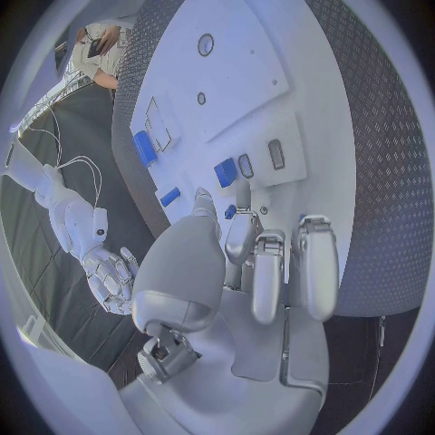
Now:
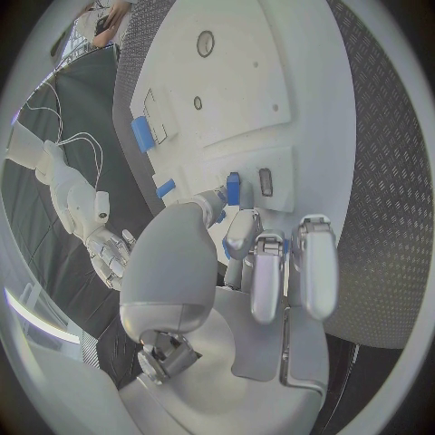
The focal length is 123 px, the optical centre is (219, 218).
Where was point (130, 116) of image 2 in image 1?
[130, 136]
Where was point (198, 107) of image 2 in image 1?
[202, 102]
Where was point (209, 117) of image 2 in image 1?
[214, 108]
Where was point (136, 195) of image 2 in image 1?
[137, 224]
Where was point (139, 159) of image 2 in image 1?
[139, 180]
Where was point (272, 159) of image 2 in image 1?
[279, 130]
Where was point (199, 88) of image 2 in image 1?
[202, 84]
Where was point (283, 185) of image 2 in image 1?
[293, 152]
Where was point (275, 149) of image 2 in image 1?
[280, 119]
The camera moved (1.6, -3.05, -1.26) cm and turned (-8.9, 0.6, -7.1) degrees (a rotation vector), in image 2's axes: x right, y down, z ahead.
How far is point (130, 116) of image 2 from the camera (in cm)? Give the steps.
In image 1: (130, 136)
Lens distortion: too large to triangulate
Depth ≈ 24.8 cm
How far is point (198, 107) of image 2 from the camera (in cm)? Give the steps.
In image 1: (202, 102)
Lens distortion: too large to triangulate
Depth ≈ 11.2 cm
